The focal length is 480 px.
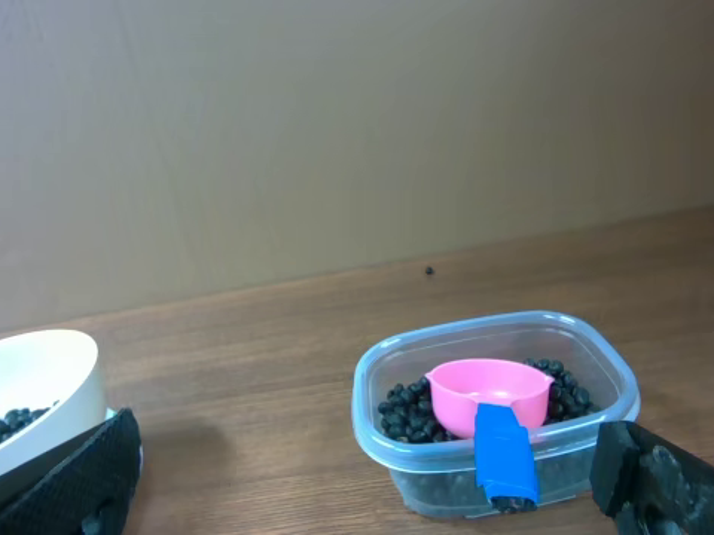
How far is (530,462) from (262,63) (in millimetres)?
494

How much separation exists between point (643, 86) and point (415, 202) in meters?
0.30

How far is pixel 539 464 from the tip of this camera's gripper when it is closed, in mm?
193

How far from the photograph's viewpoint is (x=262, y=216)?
0.61 metres

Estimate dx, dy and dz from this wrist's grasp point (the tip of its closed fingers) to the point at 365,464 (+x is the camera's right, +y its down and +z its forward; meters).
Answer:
(0.003, 0.104, 0.244)

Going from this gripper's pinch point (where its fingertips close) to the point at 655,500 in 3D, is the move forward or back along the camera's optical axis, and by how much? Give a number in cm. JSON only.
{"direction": "back", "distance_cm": 1.7}

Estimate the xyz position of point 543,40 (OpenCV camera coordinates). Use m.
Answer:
(0.211, -0.257, 0.534)

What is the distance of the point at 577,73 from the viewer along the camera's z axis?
0.55 meters

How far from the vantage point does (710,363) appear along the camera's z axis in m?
0.36

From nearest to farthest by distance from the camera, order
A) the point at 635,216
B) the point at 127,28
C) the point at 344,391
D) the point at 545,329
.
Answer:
1. the point at 545,329
2. the point at 344,391
3. the point at 127,28
4. the point at 635,216

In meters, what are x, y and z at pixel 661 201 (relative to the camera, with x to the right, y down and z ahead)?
(0.401, -0.087, 0.616)

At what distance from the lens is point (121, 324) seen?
24.42 inches

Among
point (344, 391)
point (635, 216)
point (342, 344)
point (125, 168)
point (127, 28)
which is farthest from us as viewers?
point (635, 216)

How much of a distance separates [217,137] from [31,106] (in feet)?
0.68

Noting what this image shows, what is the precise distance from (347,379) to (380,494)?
12.8 centimetres

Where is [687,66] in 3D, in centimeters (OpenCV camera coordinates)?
(39.0, -23.7, 54.7)

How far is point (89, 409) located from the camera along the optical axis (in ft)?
1.05

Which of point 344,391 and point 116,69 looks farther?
point 116,69

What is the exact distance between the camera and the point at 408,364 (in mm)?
341

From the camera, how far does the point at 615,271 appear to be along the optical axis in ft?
1.69

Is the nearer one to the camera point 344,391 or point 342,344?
point 344,391

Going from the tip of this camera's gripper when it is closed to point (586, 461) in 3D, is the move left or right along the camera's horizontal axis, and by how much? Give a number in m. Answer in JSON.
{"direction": "right", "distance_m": 0.119}

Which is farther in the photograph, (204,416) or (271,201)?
(271,201)

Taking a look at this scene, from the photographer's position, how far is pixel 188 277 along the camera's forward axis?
2.123 feet

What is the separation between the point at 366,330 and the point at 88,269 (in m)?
0.39

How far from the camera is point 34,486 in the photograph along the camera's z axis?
0.223 feet

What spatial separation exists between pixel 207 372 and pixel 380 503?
24.5 centimetres
